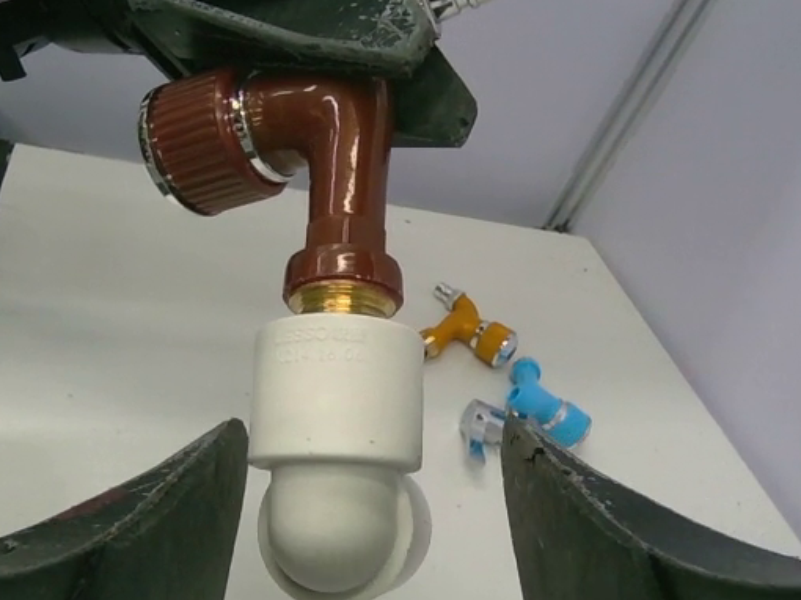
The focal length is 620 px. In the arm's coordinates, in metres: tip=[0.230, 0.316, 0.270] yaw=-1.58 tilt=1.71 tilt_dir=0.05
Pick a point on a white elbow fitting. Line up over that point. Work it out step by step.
White elbow fitting: pixel (336, 399)
Going straight down, the gripper lands at: (375, 437)
Gap right in the image ≈ -0.018 m
Gap up in the image ≈ -0.016 m (measured parallel to the ground, though from here the point appears above the landing spot)
Image right, in the arm's axes = (cos(yaw), sin(yaw)) = (cos(-1.58), sin(-1.58)) = (-0.009, -1.000)
Image up, in the arm's axes = (-sin(yaw), cos(yaw)) = (1.000, -0.009)
Move = gap right × image right + gap up × image up = -0.018 × (-0.009, -1.000) + (-0.016) × (1.000, -0.009) = (-0.016, 0.018) m
New position = tip + move = (0.230, 0.316) + (-0.016, 0.018) = (0.214, 0.334) m
Length of the move = √((-0.016)² + 0.018²) = 0.024 m
Lined up already (within 0.02 m)? 0.024 ≥ 0.02, so no
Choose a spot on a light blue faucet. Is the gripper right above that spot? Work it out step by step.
Light blue faucet: pixel (559, 418)
Going straight down, the gripper lands at: (375, 437)
Gap right in the image ≈ 0.238 m
Gap up in the image ≈ 0.256 m
Image right, in the arm's axes = (cos(yaw), sin(yaw)) = (cos(-1.58), sin(-1.58)) = (-0.009, -1.000)
Image up, in the arm's axes = (-sin(yaw), cos(yaw)) = (1.000, -0.009)
Move = gap right × image right + gap up × image up = 0.238 × (-0.009, -1.000) + 0.256 × (1.000, -0.009) = (0.254, -0.240) m
New position = tip + move = (0.230, 0.316) + (0.254, -0.240) = (0.484, 0.076) m
Length of the move = √(0.254² + (-0.240)²) = 0.349 m
Lined up (within 0.02 m)? 0.349 ≥ 0.02, so no
